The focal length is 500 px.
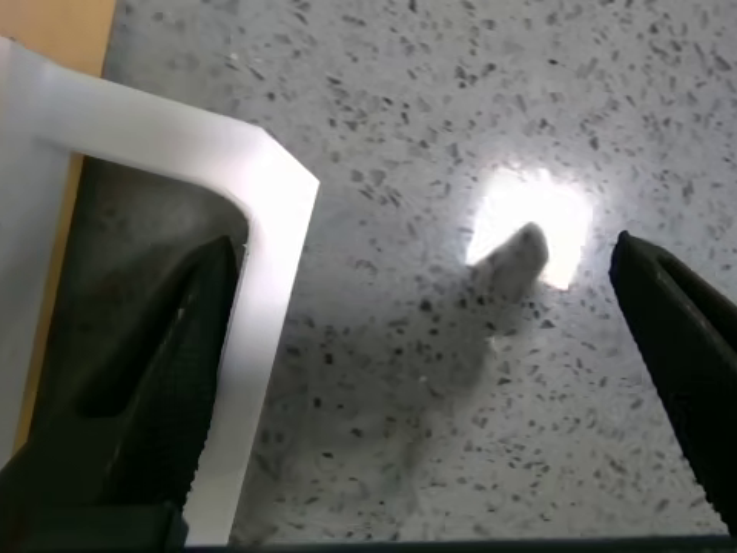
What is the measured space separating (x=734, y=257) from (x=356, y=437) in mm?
131

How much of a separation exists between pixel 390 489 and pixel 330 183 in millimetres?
94

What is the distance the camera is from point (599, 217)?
0.146 m

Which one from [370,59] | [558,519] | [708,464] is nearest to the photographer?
[708,464]

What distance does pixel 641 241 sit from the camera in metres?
0.122

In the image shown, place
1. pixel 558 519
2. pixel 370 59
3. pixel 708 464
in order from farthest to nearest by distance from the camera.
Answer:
pixel 558 519, pixel 370 59, pixel 708 464

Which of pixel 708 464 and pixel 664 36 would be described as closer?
pixel 708 464

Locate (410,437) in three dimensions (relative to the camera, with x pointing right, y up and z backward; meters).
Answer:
(0.013, -0.049, -0.151)

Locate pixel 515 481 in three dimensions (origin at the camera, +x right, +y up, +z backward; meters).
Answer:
(0.047, -0.065, -0.156)

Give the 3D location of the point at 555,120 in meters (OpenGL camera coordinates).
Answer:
(0.054, 0.045, -0.140)

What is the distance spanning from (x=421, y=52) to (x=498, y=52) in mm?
22

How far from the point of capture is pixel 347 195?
138 millimetres

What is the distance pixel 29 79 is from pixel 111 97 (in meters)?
0.014

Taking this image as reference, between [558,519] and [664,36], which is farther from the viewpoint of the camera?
[558,519]

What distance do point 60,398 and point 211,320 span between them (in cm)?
6.9

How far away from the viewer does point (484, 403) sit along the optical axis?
0.151m

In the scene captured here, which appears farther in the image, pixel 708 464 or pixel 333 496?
pixel 333 496

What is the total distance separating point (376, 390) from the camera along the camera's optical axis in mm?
147

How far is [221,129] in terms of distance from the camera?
0.331 feet

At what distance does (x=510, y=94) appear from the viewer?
0.452ft

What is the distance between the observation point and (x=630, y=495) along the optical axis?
0.161m

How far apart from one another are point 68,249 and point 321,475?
9.5cm

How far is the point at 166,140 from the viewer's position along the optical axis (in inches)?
3.95
